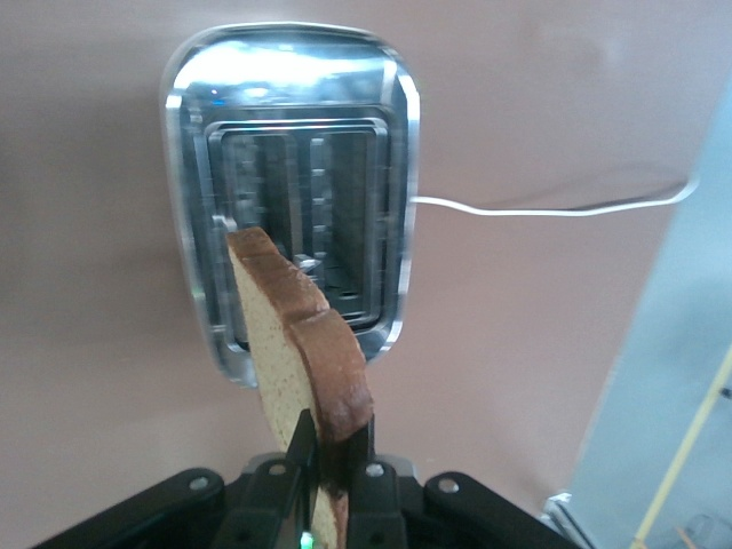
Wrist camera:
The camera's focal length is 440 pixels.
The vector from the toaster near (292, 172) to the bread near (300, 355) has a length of 16.2 cm.
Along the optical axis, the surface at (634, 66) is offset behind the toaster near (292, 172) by 26.0 cm.
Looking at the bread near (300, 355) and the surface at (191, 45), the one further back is the surface at (191, 45).
